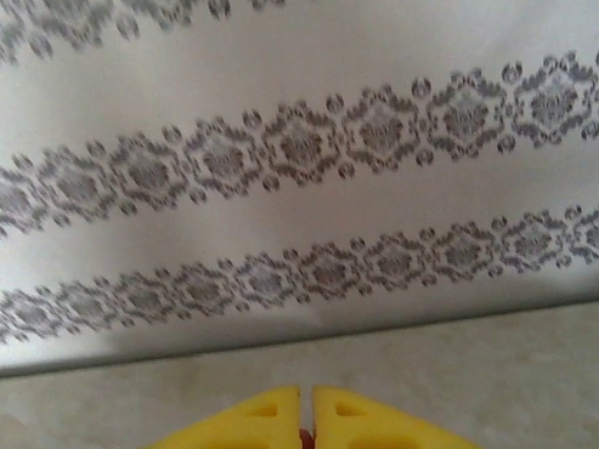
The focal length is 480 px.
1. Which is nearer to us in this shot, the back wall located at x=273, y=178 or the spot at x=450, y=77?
The spot at x=450, y=77, it seems.
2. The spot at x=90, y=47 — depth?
I'd say 30.6 cm.
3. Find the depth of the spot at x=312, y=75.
Roughly 32.0 cm.
